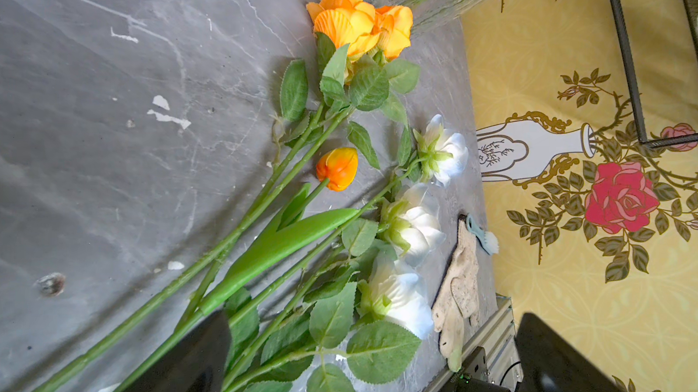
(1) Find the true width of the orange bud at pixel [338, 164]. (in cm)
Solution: 3cm
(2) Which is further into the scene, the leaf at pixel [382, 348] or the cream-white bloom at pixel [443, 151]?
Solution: It's the cream-white bloom.
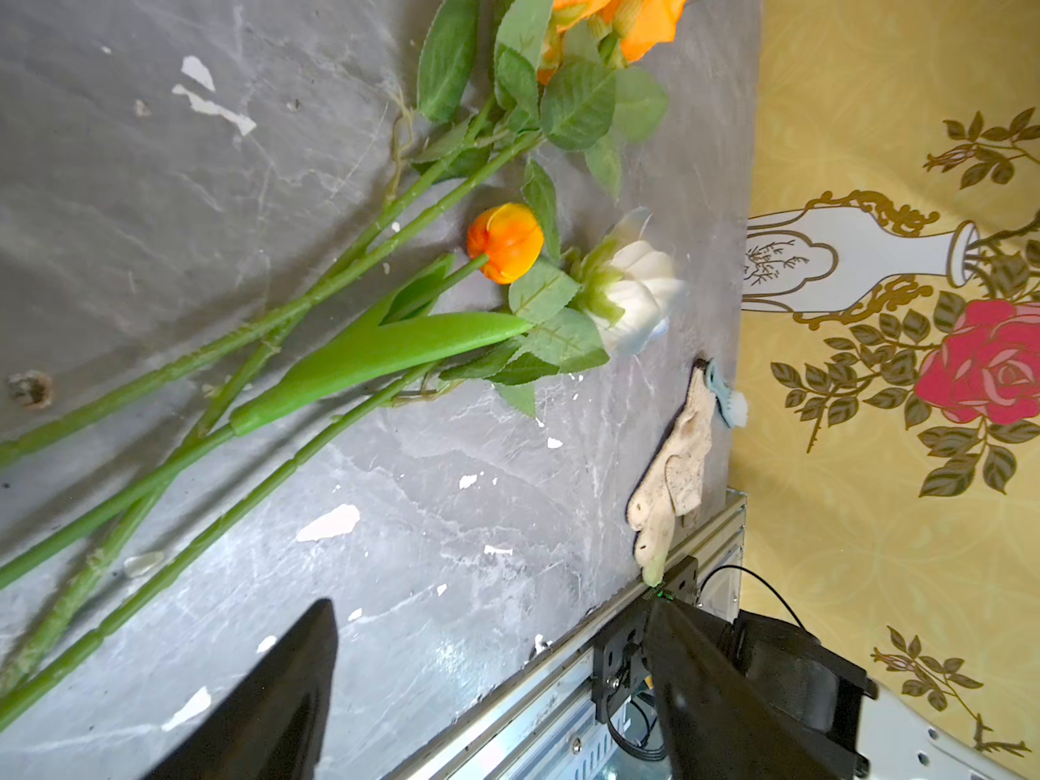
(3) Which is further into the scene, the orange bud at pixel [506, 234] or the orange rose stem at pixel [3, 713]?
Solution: It's the orange bud.
